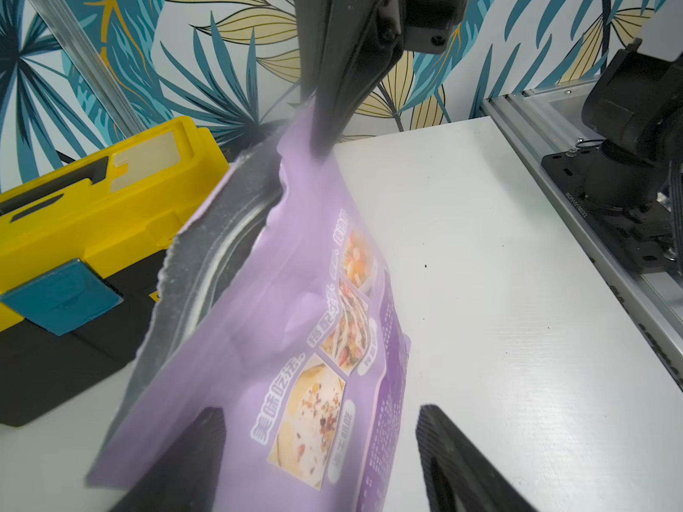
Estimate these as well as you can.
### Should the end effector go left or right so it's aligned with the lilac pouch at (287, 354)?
left

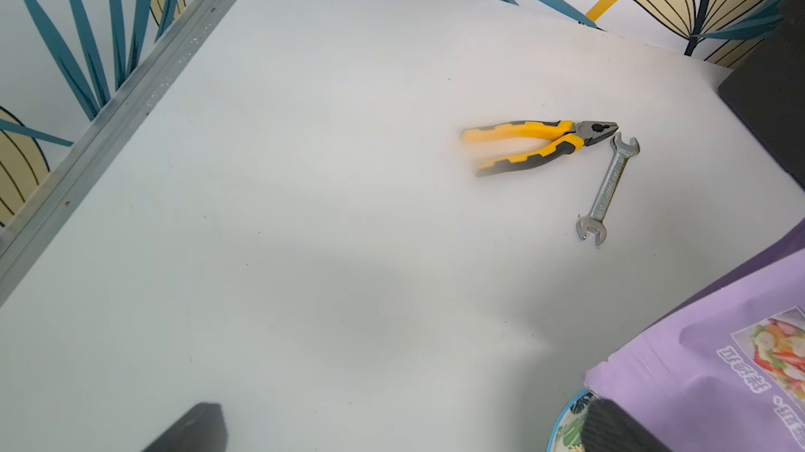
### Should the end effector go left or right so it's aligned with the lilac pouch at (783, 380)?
right

